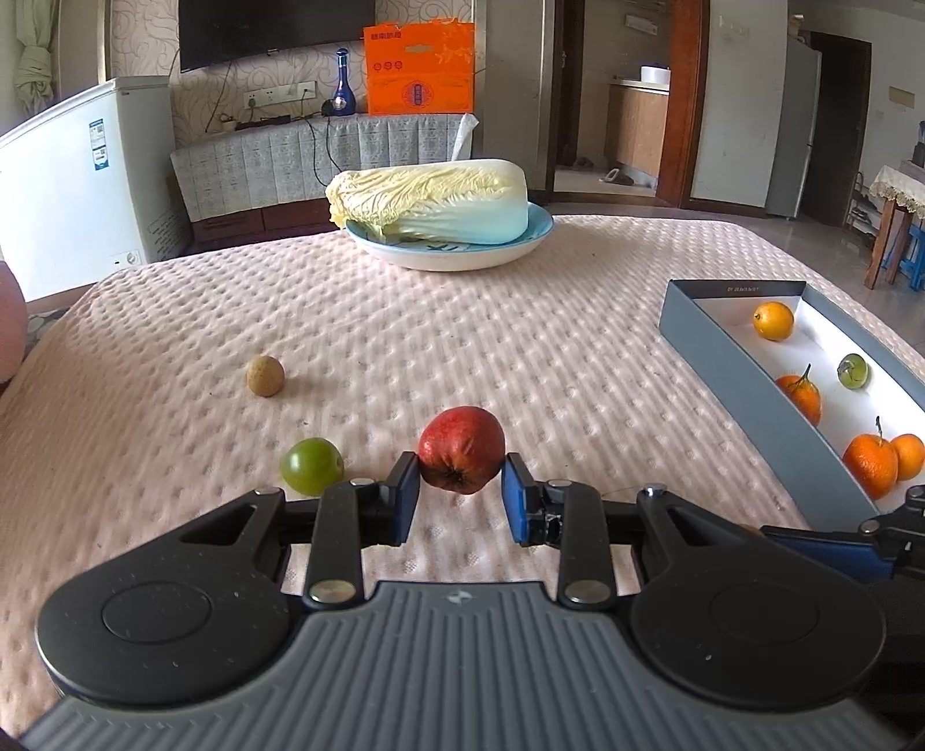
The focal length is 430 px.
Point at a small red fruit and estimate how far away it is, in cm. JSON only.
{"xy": [461, 449], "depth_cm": 13.8}
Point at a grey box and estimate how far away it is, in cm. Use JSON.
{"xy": [766, 413], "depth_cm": 18.8}
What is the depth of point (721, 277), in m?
0.39
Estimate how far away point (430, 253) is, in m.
0.33
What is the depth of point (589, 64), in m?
2.72
